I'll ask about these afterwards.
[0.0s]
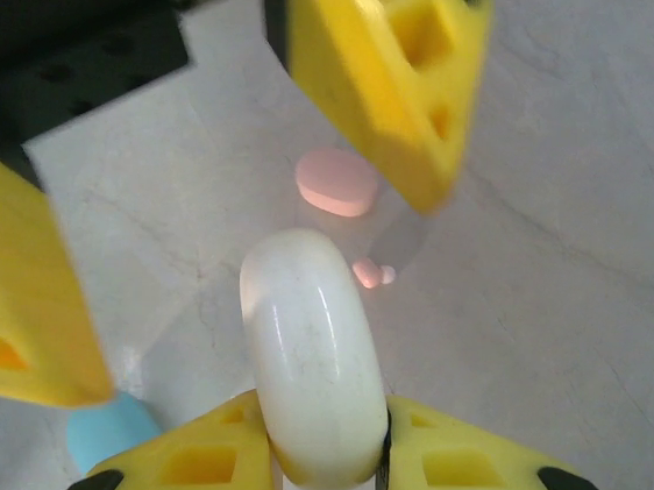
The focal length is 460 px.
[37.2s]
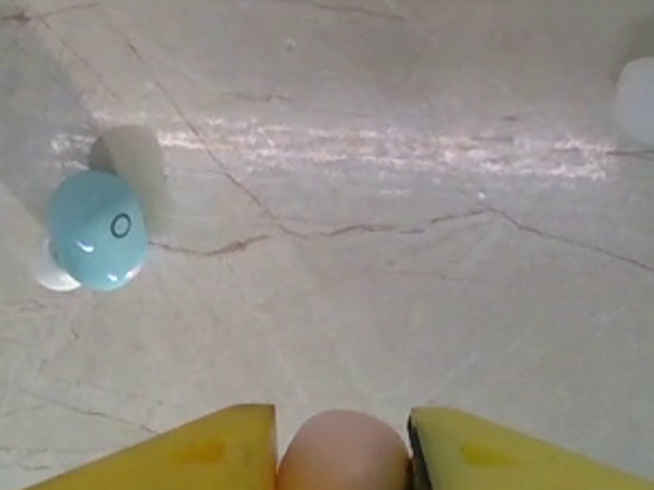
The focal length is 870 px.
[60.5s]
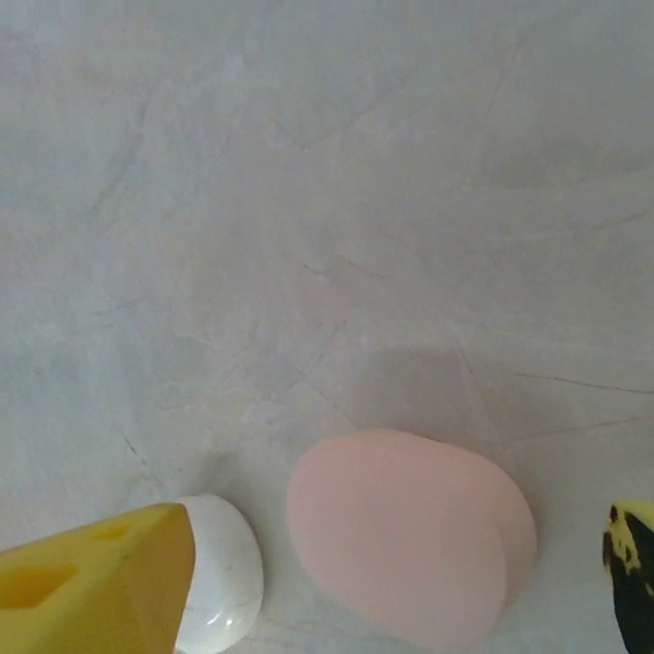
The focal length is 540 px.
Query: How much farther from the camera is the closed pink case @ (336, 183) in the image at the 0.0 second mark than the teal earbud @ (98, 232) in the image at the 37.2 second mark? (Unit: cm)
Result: 17 cm.
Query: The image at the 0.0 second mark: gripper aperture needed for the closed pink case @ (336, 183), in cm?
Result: 6 cm.
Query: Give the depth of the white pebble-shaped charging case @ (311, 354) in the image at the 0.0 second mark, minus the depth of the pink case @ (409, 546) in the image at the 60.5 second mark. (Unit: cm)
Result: -5 cm.
